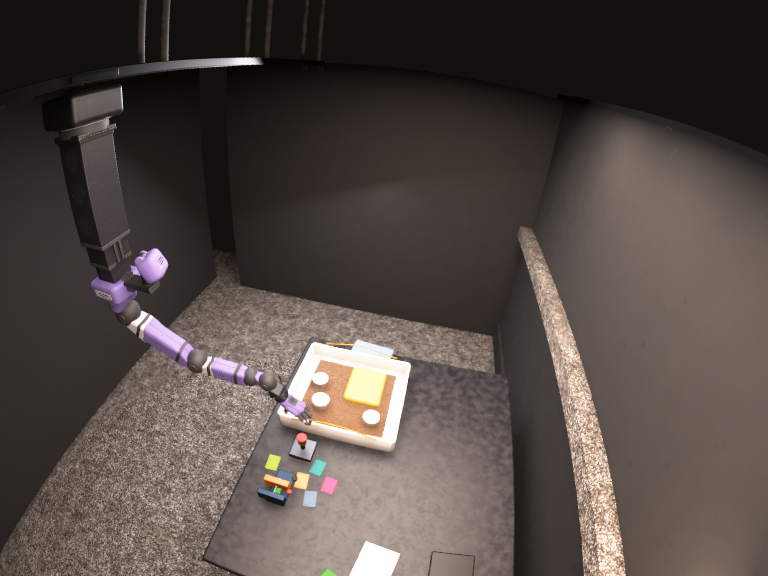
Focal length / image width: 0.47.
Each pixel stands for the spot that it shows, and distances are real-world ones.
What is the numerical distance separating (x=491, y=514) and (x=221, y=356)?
8.659 feet

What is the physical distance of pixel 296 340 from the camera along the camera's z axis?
133.43 inches

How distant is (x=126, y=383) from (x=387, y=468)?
252.8cm

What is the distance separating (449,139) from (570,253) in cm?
137.8

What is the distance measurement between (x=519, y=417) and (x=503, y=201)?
177.7 centimetres

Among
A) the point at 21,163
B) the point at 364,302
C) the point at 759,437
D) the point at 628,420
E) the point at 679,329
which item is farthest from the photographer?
the point at 364,302

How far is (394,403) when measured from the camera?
6.484ft

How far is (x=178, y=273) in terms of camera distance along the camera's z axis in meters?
3.325

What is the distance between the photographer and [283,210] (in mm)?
3393

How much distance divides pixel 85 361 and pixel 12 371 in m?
0.730

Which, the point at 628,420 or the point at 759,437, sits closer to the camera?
the point at 759,437

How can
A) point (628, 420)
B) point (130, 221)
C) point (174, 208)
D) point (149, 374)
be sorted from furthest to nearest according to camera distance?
point (174, 208), point (149, 374), point (130, 221), point (628, 420)

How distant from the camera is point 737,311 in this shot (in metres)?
0.648

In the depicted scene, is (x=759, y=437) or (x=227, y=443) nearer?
(x=759, y=437)

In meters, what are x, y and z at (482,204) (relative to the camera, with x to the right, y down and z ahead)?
(0.854, -0.724, 2.998)

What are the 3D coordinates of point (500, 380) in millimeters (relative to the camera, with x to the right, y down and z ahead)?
(753, 598, 2201)

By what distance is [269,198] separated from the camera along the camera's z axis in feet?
10.984

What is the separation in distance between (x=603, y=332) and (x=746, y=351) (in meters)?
0.876

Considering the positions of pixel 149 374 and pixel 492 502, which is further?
pixel 149 374

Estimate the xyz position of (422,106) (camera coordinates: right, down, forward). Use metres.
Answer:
(0.310, -1.459, 2.644)

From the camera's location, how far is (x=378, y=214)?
324.0 cm

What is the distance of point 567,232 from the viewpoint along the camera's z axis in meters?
2.136

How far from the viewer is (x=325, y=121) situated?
9.346ft
